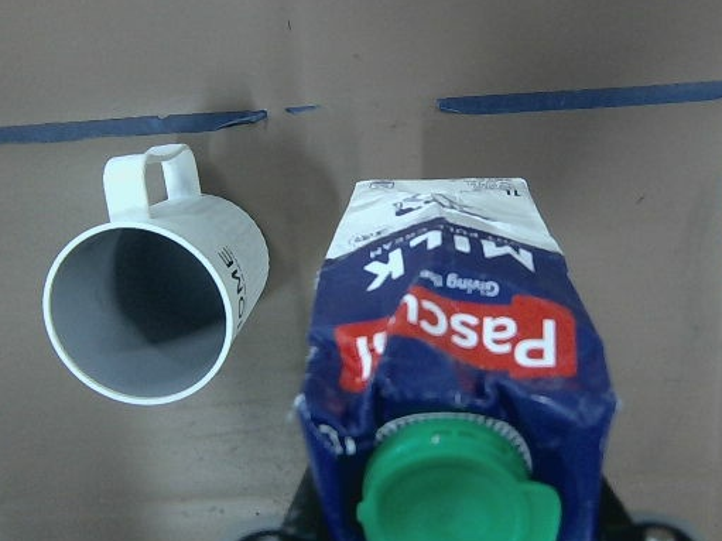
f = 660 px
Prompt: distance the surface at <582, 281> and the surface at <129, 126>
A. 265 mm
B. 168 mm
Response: A.

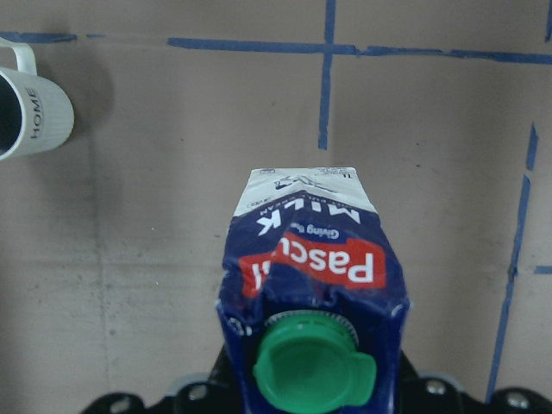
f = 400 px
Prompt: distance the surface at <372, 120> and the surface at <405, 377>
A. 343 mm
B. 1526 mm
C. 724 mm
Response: A.

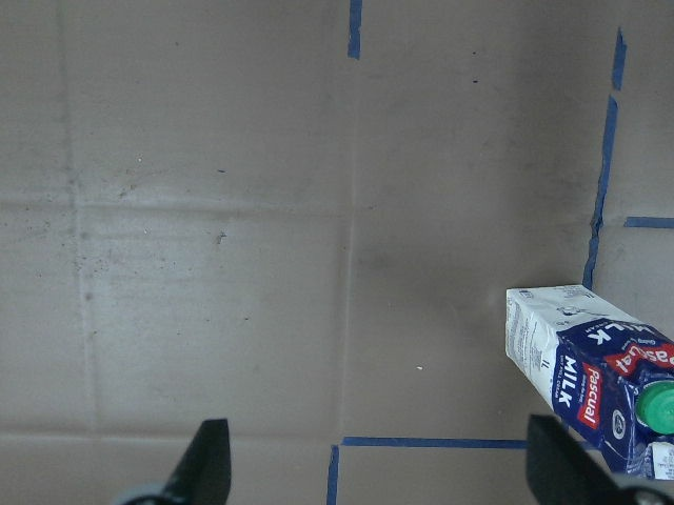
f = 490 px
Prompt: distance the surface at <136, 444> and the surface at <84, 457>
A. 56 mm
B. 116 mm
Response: A.

